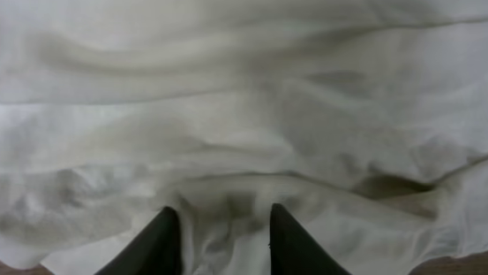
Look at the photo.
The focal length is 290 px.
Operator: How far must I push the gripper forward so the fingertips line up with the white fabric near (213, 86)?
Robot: 24 millimeters
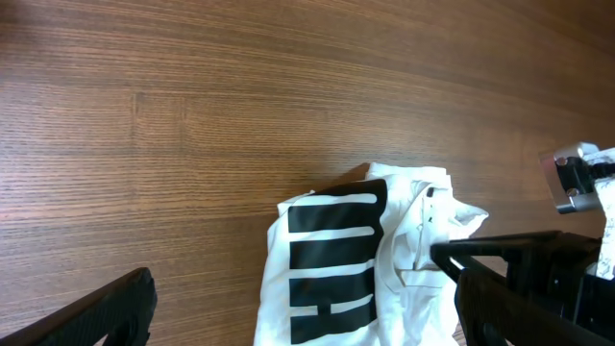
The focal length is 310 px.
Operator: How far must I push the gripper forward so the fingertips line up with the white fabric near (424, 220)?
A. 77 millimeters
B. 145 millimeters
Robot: B.
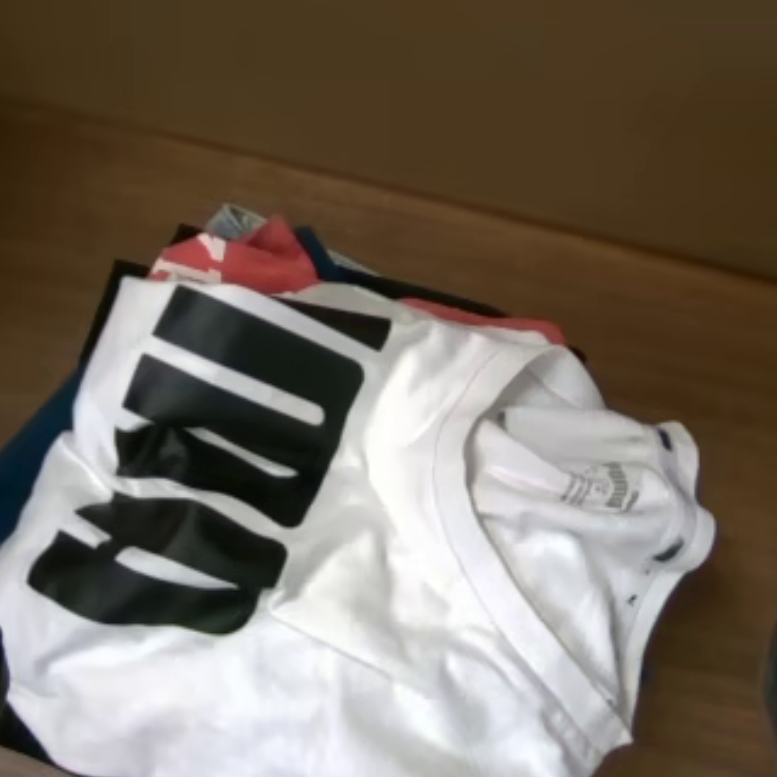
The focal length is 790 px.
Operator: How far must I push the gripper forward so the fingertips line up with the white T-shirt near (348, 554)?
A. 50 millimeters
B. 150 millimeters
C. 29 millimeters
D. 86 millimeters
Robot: B.
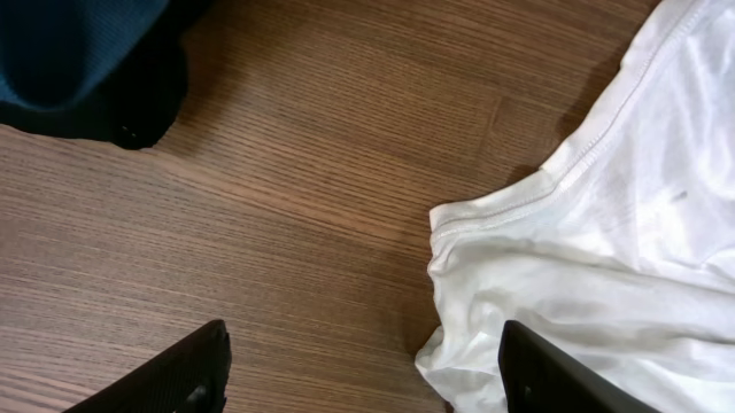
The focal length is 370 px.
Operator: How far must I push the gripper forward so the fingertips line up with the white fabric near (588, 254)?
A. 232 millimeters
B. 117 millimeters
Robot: B.
